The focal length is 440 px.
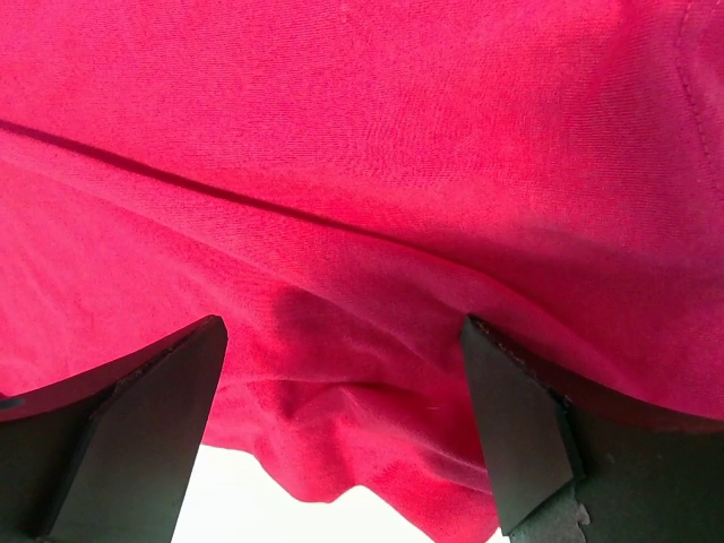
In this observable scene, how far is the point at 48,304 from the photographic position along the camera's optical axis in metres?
0.24

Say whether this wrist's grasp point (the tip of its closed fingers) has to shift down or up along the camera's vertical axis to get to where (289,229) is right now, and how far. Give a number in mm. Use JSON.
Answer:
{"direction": "up", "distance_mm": 33}

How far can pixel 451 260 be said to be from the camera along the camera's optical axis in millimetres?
137

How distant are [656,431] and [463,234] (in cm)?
8.2

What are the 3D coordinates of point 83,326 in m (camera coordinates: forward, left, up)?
(0.235, 0.150, -0.026)

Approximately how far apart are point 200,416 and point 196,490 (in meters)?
0.19

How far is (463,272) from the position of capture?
13.2cm

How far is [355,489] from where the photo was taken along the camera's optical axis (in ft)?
0.68

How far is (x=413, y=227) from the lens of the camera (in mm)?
137

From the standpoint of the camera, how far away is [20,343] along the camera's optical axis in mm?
273

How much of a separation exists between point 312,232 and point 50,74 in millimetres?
131

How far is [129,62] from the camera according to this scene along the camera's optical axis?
16.0 cm

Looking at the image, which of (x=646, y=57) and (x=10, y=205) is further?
(x=10, y=205)

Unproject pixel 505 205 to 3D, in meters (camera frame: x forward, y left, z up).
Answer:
(0.120, -0.039, 0.020)

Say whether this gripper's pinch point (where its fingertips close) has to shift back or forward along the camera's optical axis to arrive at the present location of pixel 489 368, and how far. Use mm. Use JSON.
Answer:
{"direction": "back", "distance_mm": 28}

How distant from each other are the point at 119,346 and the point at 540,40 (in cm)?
22.8

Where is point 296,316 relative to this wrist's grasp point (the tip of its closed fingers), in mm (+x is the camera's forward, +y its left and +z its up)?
(16, 18, 2)

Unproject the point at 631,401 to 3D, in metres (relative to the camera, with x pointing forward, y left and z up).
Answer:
(0.082, -0.050, -0.023)

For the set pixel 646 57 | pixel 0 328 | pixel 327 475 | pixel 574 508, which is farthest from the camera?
pixel 0 328

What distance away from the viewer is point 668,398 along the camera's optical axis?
124mm

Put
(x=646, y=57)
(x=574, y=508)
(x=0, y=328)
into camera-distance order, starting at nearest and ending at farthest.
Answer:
(x=574, y=508) < (x=646, y=57) < (x=0, y=328)

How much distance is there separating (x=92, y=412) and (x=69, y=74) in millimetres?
158

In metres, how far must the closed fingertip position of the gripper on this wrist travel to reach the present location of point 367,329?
0.01

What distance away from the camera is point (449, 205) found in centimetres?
12.8

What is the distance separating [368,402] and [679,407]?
3.73 inches

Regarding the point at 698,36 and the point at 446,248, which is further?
the point at 446,248
